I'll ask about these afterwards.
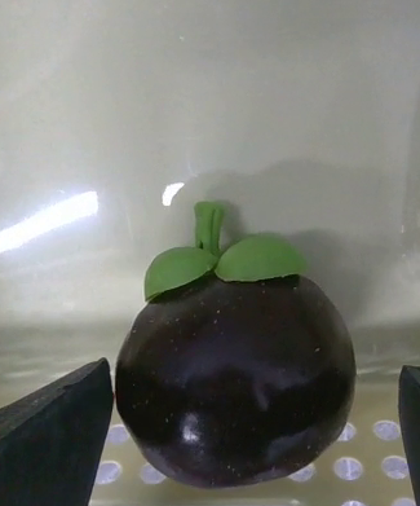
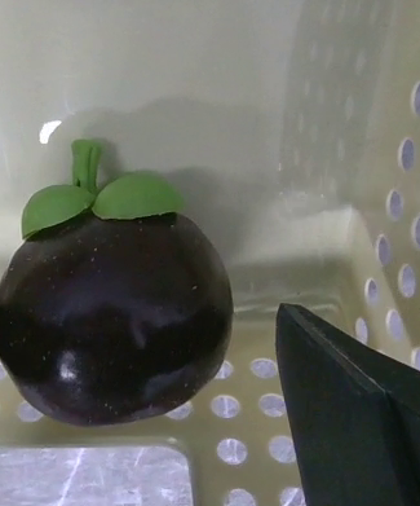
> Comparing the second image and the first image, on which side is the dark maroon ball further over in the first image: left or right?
right
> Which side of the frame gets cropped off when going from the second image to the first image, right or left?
right
